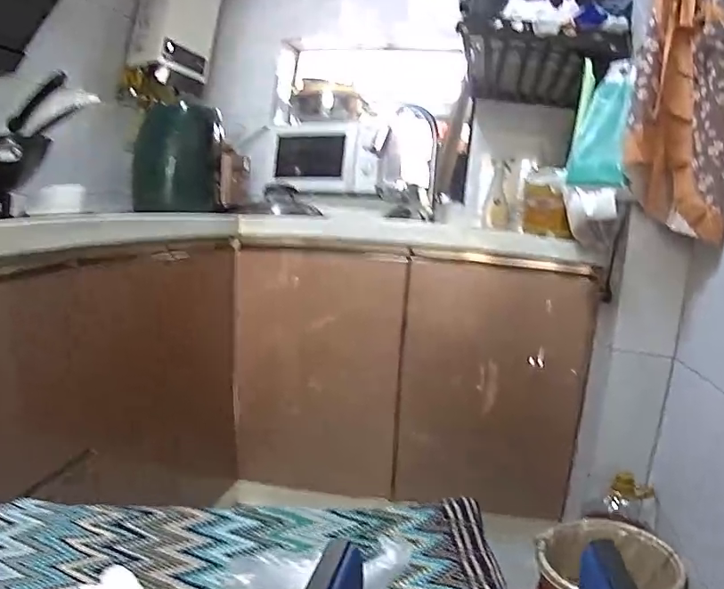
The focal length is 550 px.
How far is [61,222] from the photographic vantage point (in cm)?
74.0

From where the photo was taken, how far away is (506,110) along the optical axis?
174.2cm

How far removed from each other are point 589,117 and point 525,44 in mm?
309

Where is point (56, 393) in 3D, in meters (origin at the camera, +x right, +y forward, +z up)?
(-0.489, 0.760, -0.126)

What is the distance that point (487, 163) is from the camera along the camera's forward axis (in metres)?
1.768

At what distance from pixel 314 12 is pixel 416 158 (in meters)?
0.737

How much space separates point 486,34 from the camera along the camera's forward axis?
1.180 metres

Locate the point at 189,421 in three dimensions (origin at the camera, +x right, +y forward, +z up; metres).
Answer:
(-0.403, 1.188, -0.271)

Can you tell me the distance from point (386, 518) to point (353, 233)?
0.837 metres

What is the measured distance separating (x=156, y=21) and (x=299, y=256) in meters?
0.983

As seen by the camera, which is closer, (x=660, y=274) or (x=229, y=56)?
(x=660, y=274)

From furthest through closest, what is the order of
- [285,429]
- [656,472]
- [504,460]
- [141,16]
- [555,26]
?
[141,16] → [285,429] → [504,460] → [555,26] → [656,472]

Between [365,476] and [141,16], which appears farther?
[141,16]

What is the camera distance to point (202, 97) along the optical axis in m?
1.945

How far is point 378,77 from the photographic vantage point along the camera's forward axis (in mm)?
1937

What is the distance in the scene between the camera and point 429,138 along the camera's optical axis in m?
1.776

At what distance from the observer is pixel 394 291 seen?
1305mm

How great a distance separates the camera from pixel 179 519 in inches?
21.91

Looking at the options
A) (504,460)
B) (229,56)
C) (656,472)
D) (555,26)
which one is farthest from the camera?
(229,56)

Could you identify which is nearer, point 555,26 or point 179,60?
point 555,26

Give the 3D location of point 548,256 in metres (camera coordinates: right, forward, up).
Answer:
(0.422, 1.211, 0.097)

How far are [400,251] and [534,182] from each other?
1.184 feet

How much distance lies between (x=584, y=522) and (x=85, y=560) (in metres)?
0.865
